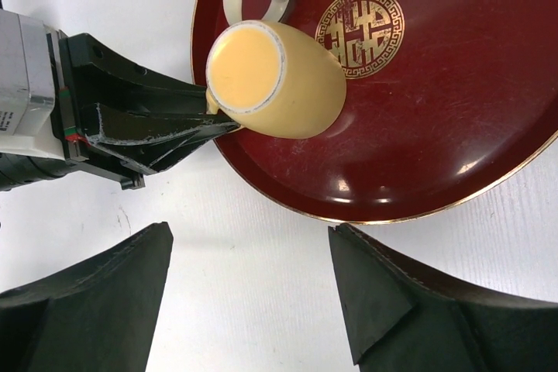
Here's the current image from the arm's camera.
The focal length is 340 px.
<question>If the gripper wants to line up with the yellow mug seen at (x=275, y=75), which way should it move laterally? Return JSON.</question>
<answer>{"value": "right"}</answer>
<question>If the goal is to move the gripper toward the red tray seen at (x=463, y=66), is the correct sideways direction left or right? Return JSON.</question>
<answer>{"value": "right"}</answer>
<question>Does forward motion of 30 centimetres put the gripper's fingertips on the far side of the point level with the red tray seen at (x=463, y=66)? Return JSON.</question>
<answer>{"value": true}</answer>
